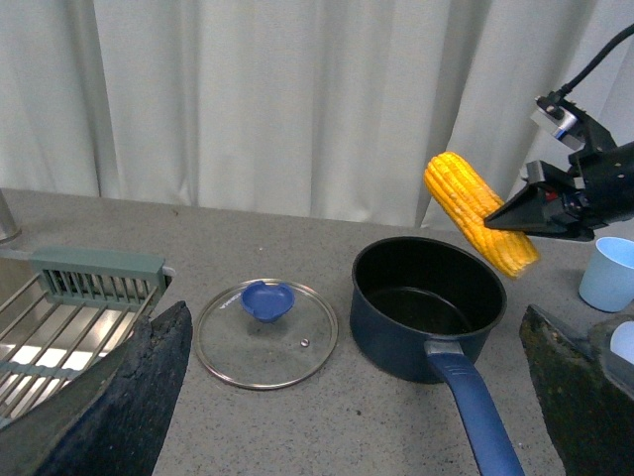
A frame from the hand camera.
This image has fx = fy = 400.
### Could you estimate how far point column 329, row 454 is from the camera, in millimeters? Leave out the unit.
357

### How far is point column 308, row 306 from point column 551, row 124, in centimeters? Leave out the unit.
33.4

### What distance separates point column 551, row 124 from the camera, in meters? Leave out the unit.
0.342

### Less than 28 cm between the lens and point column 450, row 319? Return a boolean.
false

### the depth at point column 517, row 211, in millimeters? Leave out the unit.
360

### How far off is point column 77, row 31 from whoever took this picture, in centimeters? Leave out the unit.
59.5

